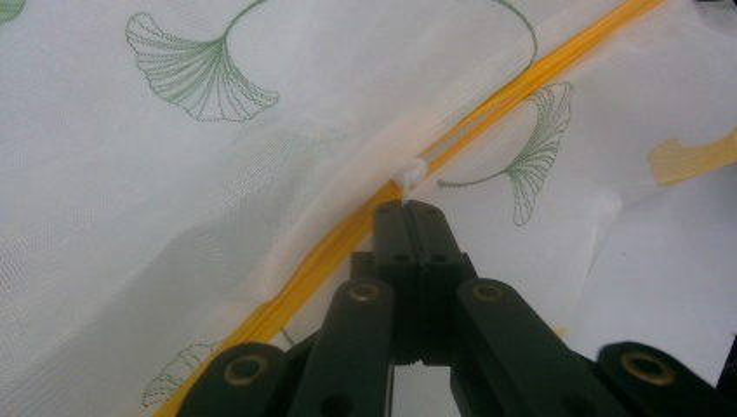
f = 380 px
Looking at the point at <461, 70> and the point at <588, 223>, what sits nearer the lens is the point at <461, 70>.
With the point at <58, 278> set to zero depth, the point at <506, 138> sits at 7.2 centimetres.
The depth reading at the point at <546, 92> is 16.1 centimetres.
